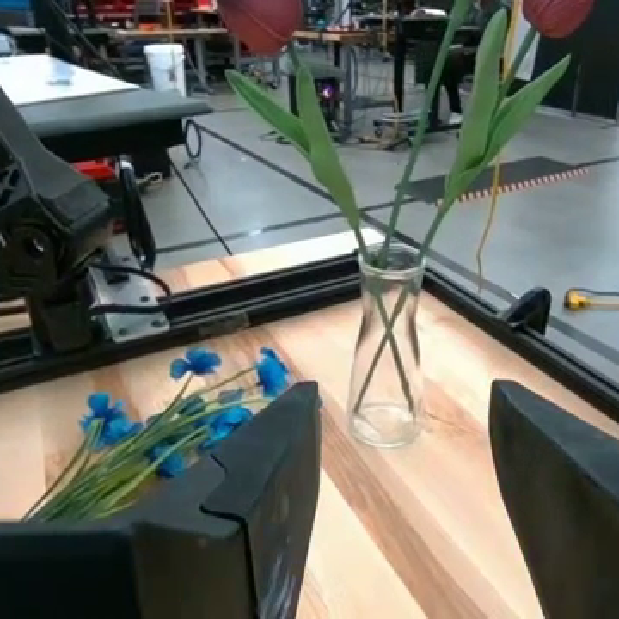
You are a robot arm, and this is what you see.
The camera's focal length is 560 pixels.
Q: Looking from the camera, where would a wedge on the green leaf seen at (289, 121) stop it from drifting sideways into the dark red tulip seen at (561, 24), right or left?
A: right
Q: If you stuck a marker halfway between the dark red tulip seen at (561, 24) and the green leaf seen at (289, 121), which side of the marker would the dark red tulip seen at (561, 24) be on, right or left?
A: right
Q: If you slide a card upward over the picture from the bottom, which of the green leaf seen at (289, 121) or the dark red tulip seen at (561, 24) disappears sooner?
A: the green leaf
